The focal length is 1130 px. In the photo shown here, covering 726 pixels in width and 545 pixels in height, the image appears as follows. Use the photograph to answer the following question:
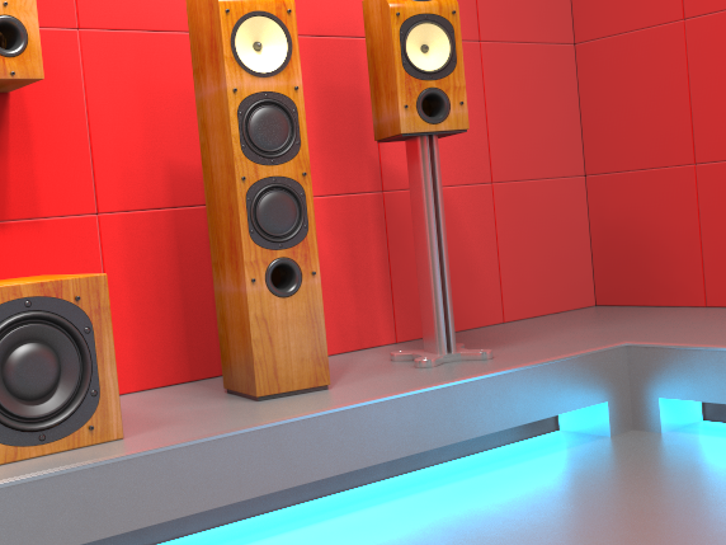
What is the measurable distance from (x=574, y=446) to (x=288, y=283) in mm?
919

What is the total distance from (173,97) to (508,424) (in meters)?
1.32

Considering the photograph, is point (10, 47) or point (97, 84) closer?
point (10, 47)

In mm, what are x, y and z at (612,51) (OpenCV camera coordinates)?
(917, -812, 4123)

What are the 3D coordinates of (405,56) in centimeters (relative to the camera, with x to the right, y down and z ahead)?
(12, -59, 306)

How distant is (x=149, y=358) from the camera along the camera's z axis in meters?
3.16

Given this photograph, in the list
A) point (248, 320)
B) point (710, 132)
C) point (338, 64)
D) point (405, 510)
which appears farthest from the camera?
point (710, 132)

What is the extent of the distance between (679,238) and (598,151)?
18.8 inches

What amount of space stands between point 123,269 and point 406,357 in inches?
33.0

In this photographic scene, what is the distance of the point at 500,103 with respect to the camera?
158 inches

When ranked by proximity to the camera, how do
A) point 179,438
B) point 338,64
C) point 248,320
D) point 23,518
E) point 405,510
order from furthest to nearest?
point 338,64, point 248,320, point 405,510, point 179,438, point 23,518

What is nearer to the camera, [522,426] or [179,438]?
[179,438]

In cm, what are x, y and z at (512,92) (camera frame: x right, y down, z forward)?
(54, -65, 405)

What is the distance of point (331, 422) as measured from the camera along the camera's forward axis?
256 centimetres

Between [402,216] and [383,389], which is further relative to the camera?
[402,216]

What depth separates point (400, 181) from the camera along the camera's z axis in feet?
12.2

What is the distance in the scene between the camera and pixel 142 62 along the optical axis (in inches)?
124

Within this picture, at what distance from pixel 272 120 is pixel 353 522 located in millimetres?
990

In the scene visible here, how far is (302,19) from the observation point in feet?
11.5

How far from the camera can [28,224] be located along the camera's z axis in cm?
295

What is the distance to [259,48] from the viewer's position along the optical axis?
2788 millimetres

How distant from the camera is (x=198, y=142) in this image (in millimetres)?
3260

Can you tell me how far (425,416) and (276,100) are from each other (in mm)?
857
